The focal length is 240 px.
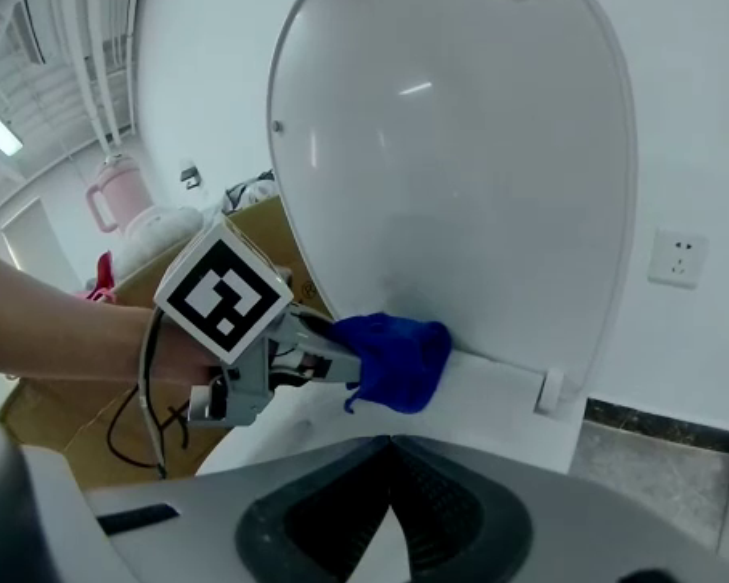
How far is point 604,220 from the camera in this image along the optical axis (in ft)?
0.322

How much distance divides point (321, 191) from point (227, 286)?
17.0 cm

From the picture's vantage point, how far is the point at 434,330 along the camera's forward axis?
0.227 metres

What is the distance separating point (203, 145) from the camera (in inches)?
41.81

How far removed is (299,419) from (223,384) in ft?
0.507

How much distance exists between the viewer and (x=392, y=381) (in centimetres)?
21.9

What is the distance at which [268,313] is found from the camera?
15.2 centimetres

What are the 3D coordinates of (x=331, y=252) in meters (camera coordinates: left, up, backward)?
(0.042, 0.049, -0.310)

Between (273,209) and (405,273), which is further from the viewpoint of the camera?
(273,209)

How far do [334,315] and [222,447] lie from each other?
0.844 feet

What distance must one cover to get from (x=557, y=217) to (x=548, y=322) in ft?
0.262

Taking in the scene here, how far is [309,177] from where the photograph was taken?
0.269 meters

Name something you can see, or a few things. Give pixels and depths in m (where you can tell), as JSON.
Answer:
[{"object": "hinge", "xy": [553, 389], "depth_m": 0.161}, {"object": "wall socket", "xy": [681, 257]}, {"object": "seat", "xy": [487, 389], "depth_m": 0.199}, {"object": "cloth", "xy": [392, 360], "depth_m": 0.214}]

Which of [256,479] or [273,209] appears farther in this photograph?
[273,209]

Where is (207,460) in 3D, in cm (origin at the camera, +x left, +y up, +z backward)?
(22.3, -22.4, -26.1)

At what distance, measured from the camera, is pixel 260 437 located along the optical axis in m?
0.277

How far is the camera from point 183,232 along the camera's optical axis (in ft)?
1.102

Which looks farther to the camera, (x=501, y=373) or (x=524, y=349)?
(x=501, y=373)
